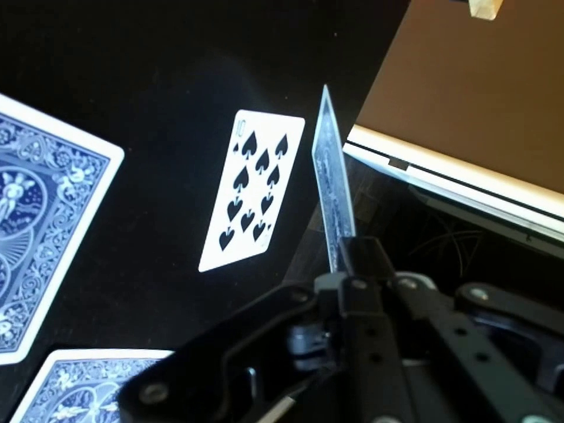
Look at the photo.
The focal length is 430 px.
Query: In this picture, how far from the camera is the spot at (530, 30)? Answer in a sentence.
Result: I'd estimate 160.9 centimetres.
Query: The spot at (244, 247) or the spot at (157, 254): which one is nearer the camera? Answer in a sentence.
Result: The spot at (157, 254) sits closer.
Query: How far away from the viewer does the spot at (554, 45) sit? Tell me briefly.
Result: Looks like 156.5 centimetres.
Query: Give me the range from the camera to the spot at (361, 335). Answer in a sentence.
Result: It's roughly 9.5 centimetres from the lens.
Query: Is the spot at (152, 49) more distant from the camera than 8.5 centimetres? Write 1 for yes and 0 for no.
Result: 1
